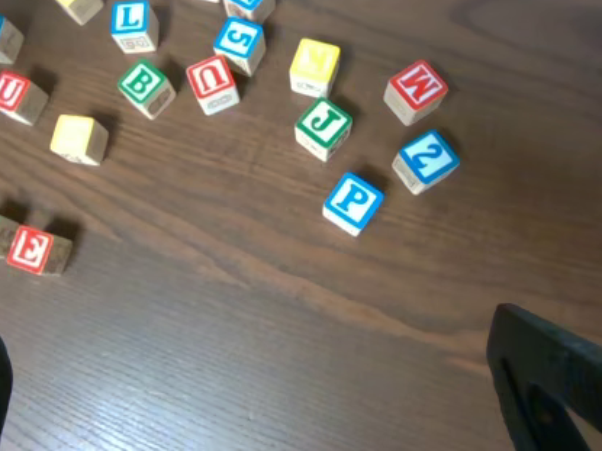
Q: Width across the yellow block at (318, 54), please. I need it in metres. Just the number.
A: 0.03
